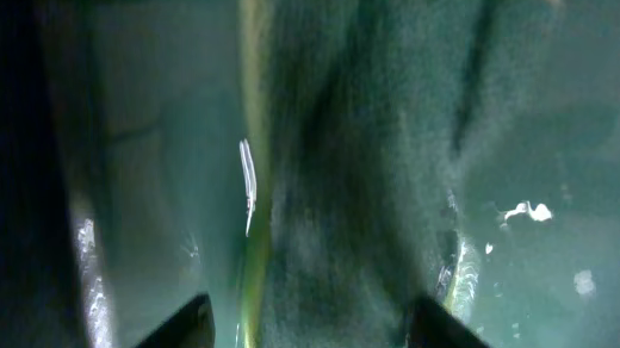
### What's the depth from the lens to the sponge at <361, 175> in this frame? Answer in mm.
93 mm

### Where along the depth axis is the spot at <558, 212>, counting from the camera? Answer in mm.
102 mm

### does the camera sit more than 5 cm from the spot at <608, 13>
Yes

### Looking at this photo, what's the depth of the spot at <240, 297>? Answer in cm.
11 cm

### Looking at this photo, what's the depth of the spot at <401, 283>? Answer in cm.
10 cm

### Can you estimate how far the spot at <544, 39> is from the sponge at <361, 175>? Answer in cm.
5 cm

